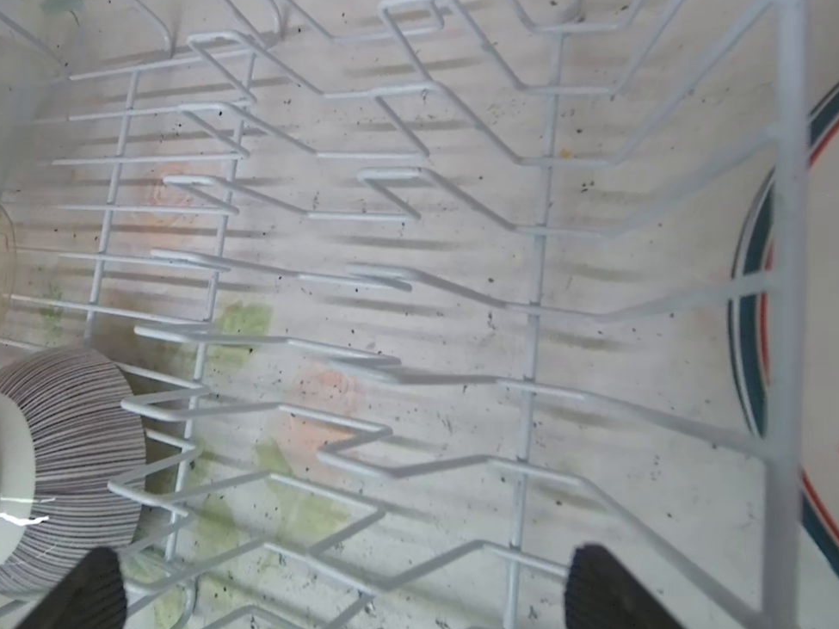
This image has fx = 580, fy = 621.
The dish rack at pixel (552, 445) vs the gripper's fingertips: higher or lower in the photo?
higher
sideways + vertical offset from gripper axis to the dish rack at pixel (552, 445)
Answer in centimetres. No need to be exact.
8 centimetres right, then 7 centimetres down
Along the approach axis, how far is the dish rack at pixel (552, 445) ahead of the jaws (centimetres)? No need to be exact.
10 centimetres
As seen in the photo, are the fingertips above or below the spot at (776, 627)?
above
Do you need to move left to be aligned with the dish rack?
no
